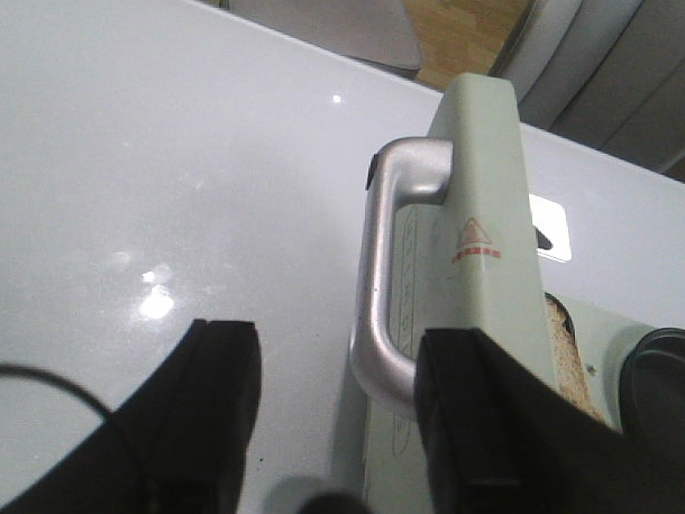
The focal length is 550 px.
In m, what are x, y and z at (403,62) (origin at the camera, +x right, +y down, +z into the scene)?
(0.140, -0.445, 1.239)

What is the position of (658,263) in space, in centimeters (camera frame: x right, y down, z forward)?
(38.1, 0.7, 66.7)

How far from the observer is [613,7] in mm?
1048

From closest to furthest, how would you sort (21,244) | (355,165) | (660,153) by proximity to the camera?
1. (21,244)
2. (355,165)
3. (660,153)

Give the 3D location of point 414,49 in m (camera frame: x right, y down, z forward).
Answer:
(0.171, -0.489, 1.281)

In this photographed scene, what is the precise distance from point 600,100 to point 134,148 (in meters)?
1.038

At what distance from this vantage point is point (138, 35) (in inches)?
22.08

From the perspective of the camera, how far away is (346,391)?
436mm

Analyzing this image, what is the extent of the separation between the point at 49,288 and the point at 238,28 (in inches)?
14.70

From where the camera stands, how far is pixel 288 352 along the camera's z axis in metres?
0.435

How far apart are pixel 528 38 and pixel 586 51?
18.4 cm

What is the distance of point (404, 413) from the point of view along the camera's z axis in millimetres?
209

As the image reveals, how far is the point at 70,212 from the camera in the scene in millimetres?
432

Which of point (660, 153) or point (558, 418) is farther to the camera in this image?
point (660, 153)

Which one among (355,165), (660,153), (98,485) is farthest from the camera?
(660,153)

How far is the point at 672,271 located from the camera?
0.669m

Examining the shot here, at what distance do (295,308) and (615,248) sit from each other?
0.414m

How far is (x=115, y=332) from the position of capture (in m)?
0.397

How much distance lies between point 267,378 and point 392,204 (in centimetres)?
21.6

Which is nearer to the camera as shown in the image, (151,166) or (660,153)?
(151,166)

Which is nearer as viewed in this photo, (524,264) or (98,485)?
(98,485)

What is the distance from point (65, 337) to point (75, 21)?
33.5 cm

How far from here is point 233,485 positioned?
85mm
